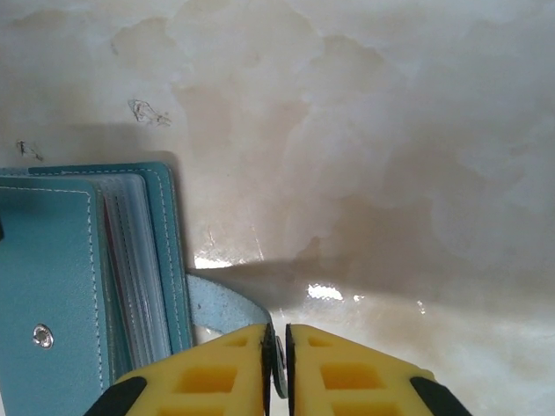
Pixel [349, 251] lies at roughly 119 mm from the camera.
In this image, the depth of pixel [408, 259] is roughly 116 mm.
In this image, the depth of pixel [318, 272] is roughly 122 mm.
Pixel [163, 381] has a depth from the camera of 62 mm.
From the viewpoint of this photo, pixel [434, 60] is 101 mm away.
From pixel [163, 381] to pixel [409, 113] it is 96 mm.
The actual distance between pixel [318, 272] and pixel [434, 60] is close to 76 mm.
